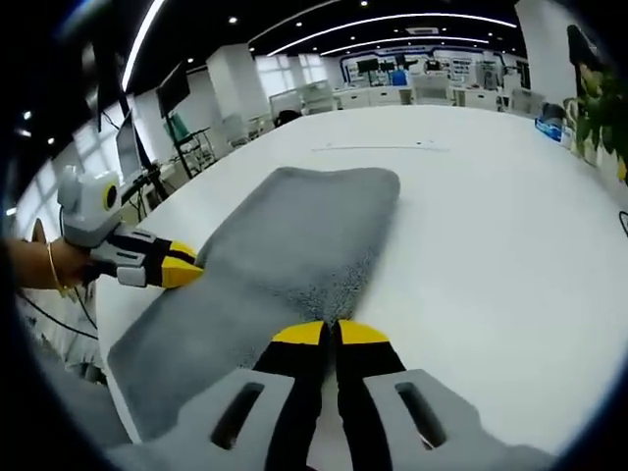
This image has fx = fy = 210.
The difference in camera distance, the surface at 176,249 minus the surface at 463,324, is 8.7 centimetres.
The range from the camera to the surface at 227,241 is 20.5 centimetres.
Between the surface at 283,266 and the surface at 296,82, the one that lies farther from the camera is the surface at 296,82.
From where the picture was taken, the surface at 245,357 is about 11.3 centimetres away.
